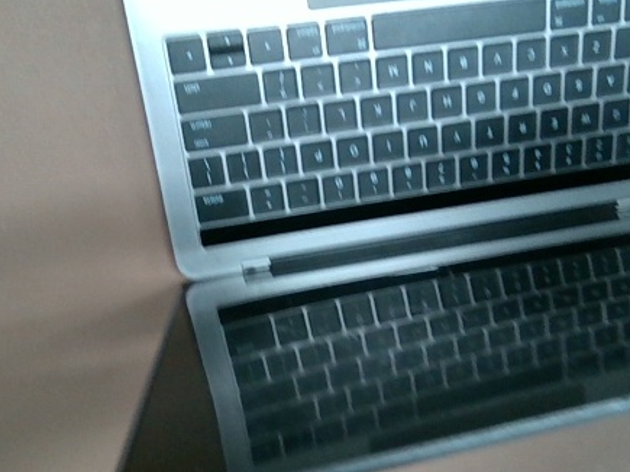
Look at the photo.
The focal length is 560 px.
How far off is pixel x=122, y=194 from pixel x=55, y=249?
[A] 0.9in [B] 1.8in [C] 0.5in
B

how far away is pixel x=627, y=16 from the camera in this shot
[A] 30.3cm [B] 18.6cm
A

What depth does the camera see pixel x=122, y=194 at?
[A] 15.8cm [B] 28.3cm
B

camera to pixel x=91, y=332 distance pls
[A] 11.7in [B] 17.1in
A

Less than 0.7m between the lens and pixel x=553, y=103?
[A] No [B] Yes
B

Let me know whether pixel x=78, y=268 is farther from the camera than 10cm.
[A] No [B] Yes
B

